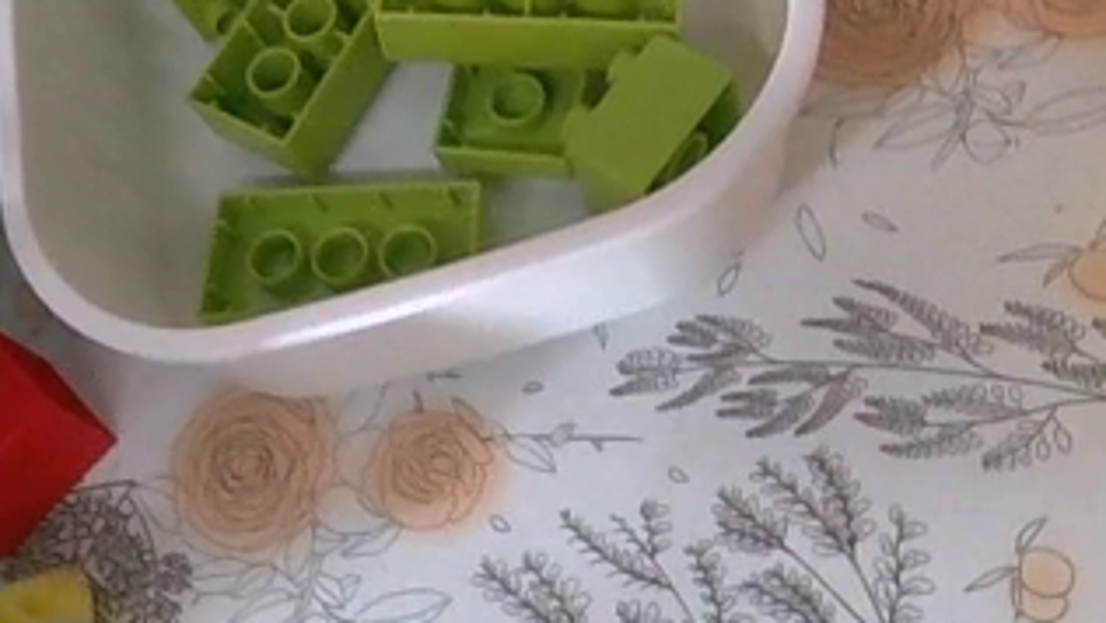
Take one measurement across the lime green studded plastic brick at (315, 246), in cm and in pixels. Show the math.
True size ≈ 6.2 cm
Opposite edges: (212, 258), (479, 229)
Size in the image = √((479 − 212)² + (258 − 229)²) = 269 px
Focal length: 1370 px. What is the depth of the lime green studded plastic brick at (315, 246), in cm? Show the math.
Depth = focal length × true size / size in the image = 1370 × 6.2 / 269 = 31.6 cm
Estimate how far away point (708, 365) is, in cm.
28.3
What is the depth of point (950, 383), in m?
0.266
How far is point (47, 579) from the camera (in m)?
0.291
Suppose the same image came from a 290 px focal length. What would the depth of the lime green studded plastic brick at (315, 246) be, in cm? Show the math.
Depth = focal length × true size / size in the image = 290 × 6.2 / 269 = 6.7 cm
